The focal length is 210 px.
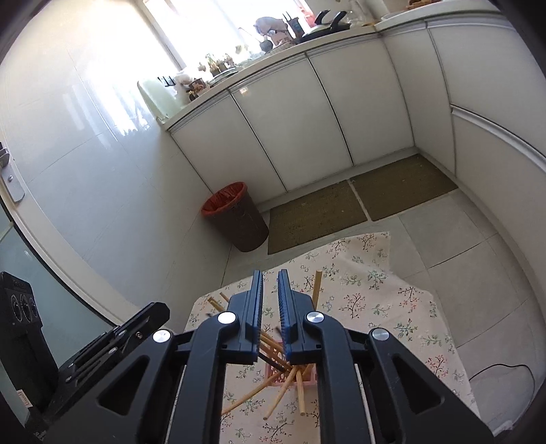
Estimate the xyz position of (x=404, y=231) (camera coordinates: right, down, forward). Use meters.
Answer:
(0.535, 0.024, 0.708)

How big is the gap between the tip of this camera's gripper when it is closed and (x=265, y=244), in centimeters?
94.9

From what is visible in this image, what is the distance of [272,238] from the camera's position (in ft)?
3.575

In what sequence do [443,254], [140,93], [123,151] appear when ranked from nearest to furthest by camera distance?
[443,254]
[123,151]
[140,93]

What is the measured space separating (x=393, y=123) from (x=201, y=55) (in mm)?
1432

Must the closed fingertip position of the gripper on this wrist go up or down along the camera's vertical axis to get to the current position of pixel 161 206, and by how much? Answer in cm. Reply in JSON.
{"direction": "up", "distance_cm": 11.6}

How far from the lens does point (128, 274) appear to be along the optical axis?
55.8cm

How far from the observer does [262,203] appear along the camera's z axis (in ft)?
4.128

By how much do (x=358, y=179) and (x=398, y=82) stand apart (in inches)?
23.72

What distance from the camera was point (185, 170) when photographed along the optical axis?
1034mm

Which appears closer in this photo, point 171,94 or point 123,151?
point 123,151

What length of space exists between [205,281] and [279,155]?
0.720 metres

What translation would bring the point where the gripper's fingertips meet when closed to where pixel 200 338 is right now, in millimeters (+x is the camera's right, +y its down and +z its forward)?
(-25, 3, -65)

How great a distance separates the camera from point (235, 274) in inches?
40.28

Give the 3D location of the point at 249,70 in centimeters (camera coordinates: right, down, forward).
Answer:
(-8.8, -69.7, 75.6)

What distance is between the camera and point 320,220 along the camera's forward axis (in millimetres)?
1010

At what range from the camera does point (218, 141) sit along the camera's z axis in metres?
1.006

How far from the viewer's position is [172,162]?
3.113 ft

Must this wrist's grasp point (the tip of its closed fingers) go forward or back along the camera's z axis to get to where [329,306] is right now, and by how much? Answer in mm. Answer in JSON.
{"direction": "forward", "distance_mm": 265}

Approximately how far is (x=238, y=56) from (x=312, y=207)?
1.219m

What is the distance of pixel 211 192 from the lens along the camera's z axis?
120.4 cm

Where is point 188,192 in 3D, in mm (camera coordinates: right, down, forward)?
(-410, -166, 1001)

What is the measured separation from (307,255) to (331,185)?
770mm

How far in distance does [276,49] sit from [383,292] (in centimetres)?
146.2

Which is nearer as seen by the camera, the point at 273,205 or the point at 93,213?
the point at 93,213

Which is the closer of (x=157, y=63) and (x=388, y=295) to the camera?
(x=388, y=295)

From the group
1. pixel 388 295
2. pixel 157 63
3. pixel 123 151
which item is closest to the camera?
pixel 388 295
